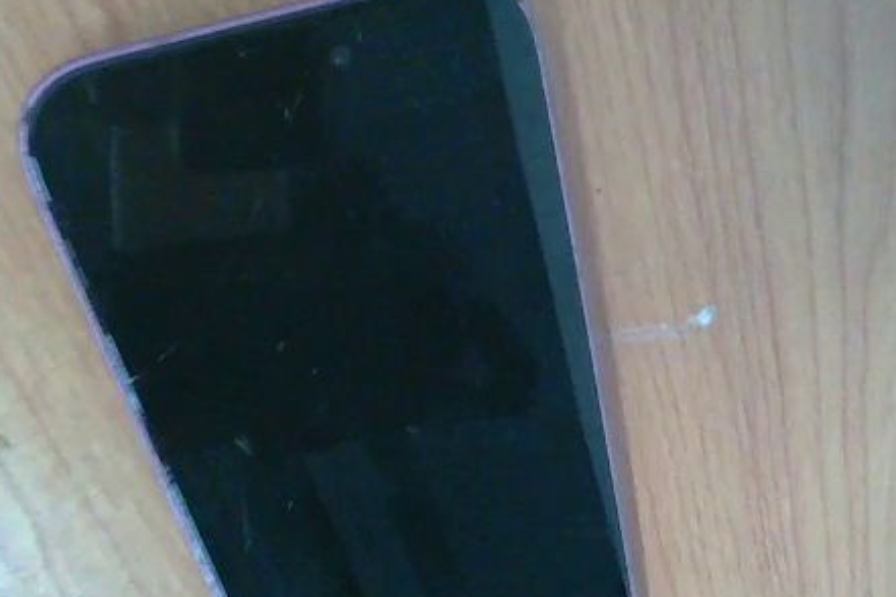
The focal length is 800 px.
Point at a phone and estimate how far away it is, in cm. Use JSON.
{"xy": [303, 202], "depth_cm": 11.5}
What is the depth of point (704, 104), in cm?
13.5
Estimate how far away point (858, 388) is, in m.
0.165
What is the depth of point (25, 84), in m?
0.106
